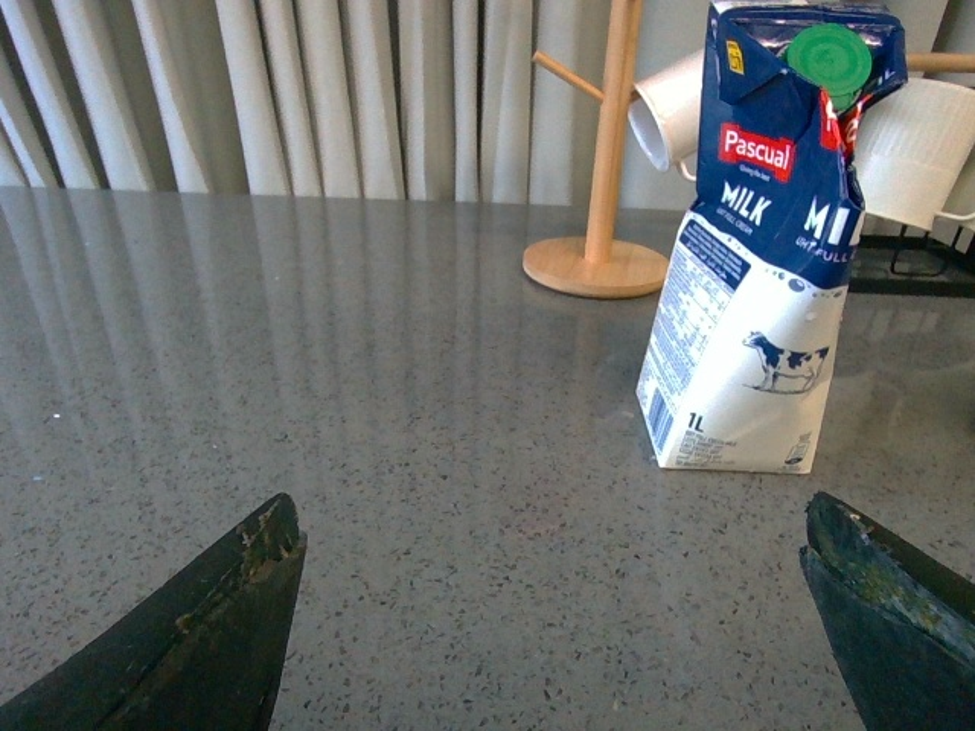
**What left-right shift would put the TCP in line with the wooden mug tree at (602,183)? I need it in mm. Format: JSON Use signs: + is right.**
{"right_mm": 83}

**Along the approach axis only, how far from the fingertips to the wooden mug tree at (602,183)? I need it in mm. Format: JSON**
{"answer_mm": 415}

